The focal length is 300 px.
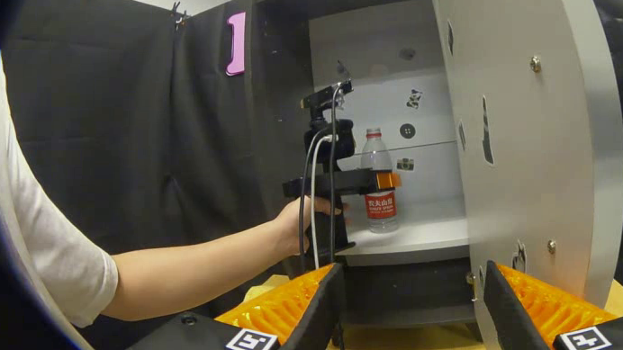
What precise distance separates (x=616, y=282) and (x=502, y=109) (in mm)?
706

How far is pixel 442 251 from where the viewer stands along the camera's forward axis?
581 millimetres

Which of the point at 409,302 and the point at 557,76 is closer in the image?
the point at 557,76

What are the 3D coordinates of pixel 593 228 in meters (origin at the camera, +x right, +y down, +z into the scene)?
(0.085, 0.023, 0.057)

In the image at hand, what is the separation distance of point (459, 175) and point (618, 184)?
0.560 m

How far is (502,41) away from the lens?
110 mm

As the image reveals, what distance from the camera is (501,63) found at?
12.1cm

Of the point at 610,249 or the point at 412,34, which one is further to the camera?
the point at 412,34

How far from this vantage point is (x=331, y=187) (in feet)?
1.092

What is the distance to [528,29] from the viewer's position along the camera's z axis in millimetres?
75

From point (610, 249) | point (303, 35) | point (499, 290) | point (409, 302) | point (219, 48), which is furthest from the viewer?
point (219, 48)

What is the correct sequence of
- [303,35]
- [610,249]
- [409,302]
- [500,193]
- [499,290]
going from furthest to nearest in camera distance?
[303,35]
[409,302]
[500,193]
[499,290]
[610,249]

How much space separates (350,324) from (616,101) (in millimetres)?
532

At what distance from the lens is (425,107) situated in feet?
1.872

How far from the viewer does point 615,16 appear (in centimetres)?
38.3

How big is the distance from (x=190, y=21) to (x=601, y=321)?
1.293 metres

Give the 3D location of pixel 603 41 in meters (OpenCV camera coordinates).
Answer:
(0.080, -0.044, 0.041)

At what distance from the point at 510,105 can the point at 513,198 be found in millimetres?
67

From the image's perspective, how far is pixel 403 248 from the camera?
0.461m

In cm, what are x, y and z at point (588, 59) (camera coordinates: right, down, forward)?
(7.5, -3.7, 4.6)

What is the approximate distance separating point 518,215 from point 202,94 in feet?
3.164

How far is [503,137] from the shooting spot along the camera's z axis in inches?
5.74

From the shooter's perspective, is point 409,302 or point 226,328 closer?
point 226,328
